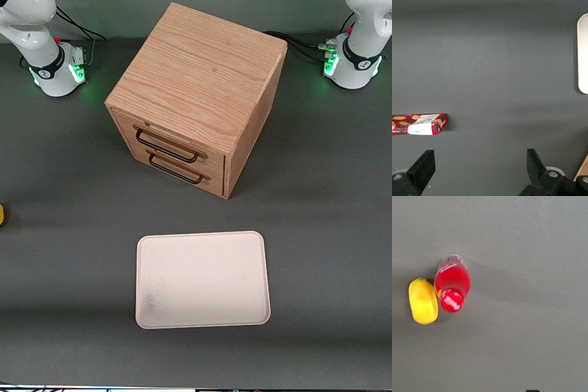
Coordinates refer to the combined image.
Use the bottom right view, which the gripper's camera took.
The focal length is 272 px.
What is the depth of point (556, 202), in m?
0.45
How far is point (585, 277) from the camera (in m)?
0.49
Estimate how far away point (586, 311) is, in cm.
51.3
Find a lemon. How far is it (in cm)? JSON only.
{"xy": [423, 300], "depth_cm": 44.9}
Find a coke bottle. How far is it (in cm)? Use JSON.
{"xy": [451, 284], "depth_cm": 33.1}
